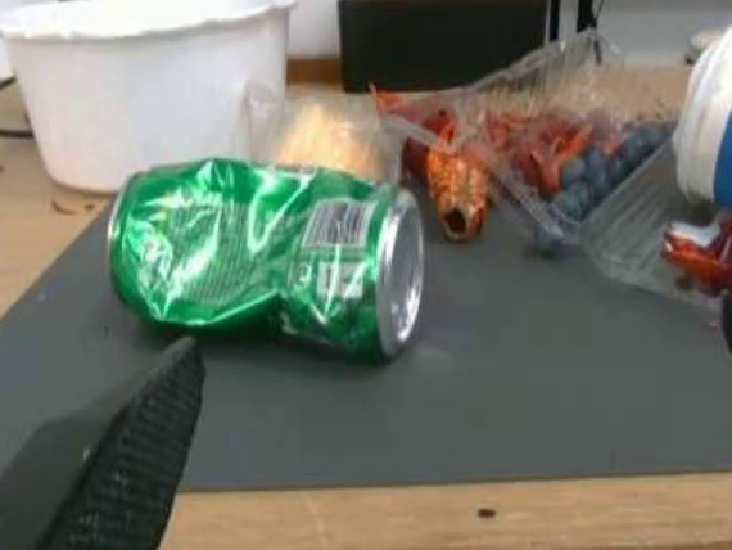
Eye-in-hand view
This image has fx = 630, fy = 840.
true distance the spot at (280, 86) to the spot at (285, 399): 29 centimeters
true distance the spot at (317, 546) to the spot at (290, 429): 5 centimeters
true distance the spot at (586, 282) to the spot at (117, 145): 32 centimeters
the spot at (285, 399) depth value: 26 centimeters
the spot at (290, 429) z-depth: 25 centimeters
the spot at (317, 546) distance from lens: 20 centimeters
